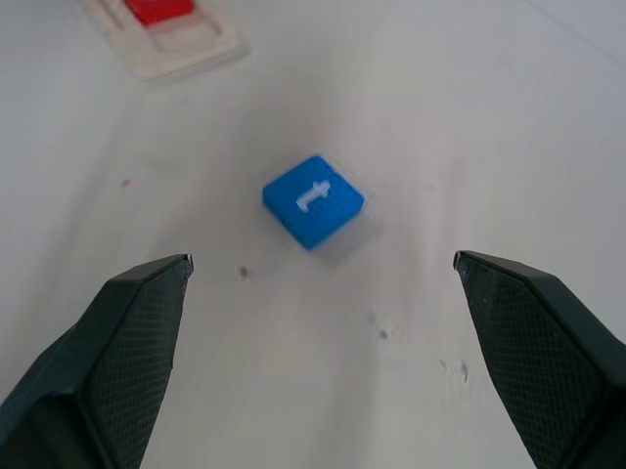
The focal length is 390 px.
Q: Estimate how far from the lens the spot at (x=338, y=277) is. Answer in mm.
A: The camera is 177 millimeters from the spot at (x=338, y=277).
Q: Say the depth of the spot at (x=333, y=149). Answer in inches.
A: That's 8.1 inches.
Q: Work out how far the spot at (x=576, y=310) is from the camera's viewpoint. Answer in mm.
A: It's roughly 66 millimeters from the lens.
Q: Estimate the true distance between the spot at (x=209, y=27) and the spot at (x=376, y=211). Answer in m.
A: It comes to 0.153 meters.
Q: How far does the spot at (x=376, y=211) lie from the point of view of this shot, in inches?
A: About 7.6 inches.
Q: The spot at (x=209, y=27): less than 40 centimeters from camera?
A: Yes.
